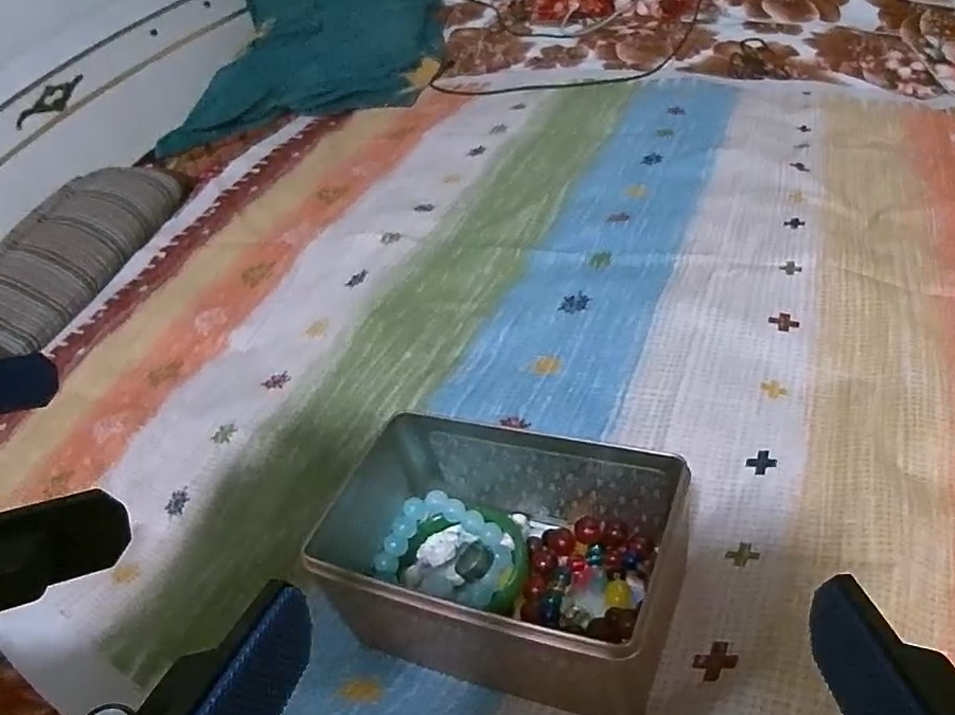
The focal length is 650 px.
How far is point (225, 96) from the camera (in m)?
0.84
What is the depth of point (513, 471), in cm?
30.5
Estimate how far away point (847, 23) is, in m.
0.77
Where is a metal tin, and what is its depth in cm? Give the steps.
Position in the image: (516, 470)
Opposite edges: (462, 678), (528, 431)
Size in the image = √((528 − 462)² + (678 − 431)²) = 256 px
Real size ≈ 11.1 cm
Depth = focal length × real size ÷ size in the image = 650 × 11.1 ÷ 256 = 28.2 cm
